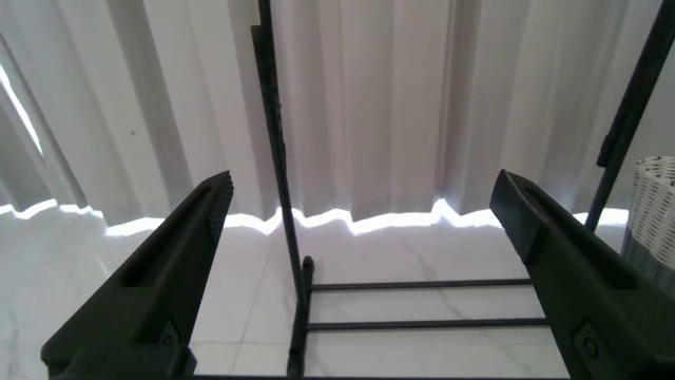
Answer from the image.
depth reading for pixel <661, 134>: 115cm
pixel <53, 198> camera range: 148cm
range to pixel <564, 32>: 100cm
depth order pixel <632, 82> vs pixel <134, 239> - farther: pixel <134, 239>
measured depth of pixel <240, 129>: 120cm
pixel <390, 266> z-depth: 113cm
